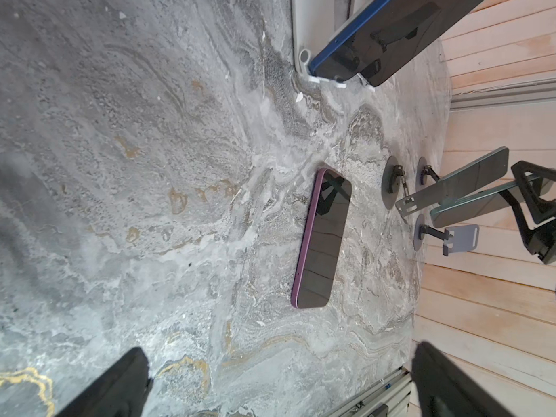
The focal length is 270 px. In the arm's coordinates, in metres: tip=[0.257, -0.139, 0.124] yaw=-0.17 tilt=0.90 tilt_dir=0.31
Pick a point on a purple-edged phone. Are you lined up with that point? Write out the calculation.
Purple-edged phone: at (331, 195)
Where the gripper would land if it went straight down: (139, 280)
Error right in the picture ≈ 0.206 m
Error up in the picture ≈ 0.038 m
Picture right, in the arm's axes = (cos(yaw), sin(yaw)) = (cos(-0.17), sin(-0.17)) = (0.986, -0.169)
Picture up, in the arm's axes = (-sin(yaw), cos(yaw)) = (0.169, 0.986)
Move = error right · picture right + error up · picture up = 0.206 · (0.986, -0.169) + 0.038 · (0.169, 0.986) = (0.210, 0.003) m
Target = tip + move = (0.257, -0.139) + (0.210, 0.003) = (0.467, -0.136) m
Distance to move = √(0.210² + 0.003²) = 0.210 m
Lined up (within 0.02 m)? 0.210 ≥ 0.02, so no
